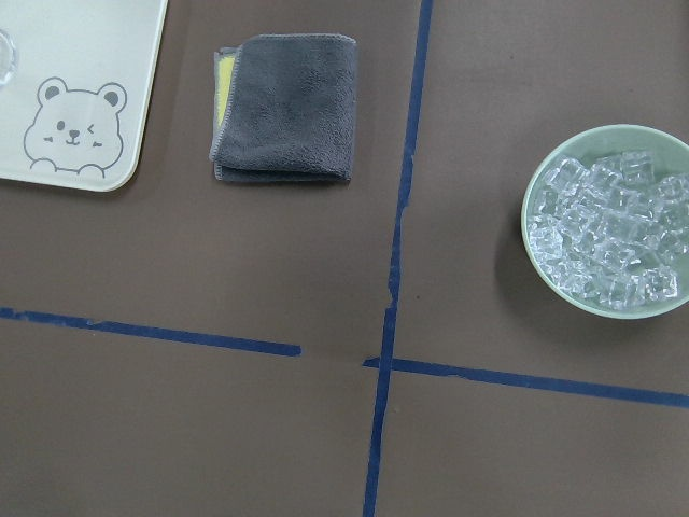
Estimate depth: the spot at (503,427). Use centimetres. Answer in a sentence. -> It's roughly 39.6 centimeters from the lens.
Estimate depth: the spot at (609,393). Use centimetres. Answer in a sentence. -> It's roughly 38.8 centimeters from the lens.
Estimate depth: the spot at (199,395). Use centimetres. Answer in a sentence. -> It's roughly 43.2 centimeters from the lens.
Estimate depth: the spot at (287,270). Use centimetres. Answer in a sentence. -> It's roughly 43.0 centimeters from the lens.
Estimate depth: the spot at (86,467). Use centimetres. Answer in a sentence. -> It's roughly 44.0 centimeters from the lens.
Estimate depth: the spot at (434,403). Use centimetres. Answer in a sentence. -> It's roughly 40.5 centimeters from the lens.
